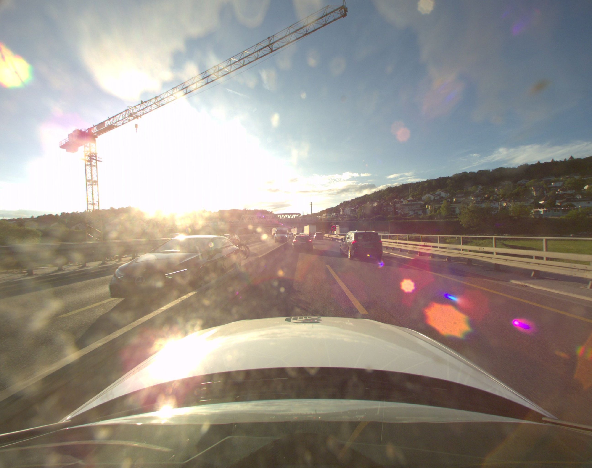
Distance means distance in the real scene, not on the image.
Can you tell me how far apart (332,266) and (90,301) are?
8087 millimetres

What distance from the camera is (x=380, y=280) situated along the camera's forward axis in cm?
695

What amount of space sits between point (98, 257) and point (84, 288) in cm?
562

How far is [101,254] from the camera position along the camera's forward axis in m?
11.0

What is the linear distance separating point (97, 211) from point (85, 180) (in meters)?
7.19

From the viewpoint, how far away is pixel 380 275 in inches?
313

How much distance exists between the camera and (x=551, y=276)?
671 centimetres

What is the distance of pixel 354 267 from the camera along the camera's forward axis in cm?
969

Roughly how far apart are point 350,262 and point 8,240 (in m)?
84.9

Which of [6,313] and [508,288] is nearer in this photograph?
[6,313]

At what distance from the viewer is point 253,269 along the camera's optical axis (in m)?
7.74

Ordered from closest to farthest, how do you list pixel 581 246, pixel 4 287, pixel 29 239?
pixel 4 287 < pixel 29 239 < pixel 581 246

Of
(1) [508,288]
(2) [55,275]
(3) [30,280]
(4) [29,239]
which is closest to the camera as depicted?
(1) [508,288]

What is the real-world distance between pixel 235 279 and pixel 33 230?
84985 millimetres

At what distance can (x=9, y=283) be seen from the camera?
7.11m

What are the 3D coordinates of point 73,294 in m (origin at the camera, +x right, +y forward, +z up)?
(-5.82, 5.70, -1.58)

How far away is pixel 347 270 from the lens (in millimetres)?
8960

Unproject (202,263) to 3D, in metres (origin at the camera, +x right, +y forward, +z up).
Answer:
(-2.59, 5.89, -0.81)

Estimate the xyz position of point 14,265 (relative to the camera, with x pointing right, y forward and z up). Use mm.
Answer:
(-9873, 7640, -1132)

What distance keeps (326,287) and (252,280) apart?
245 centimetres

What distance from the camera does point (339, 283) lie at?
666 cm

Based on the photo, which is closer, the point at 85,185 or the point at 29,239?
the point at 85,185

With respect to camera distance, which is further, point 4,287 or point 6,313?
point 4,287
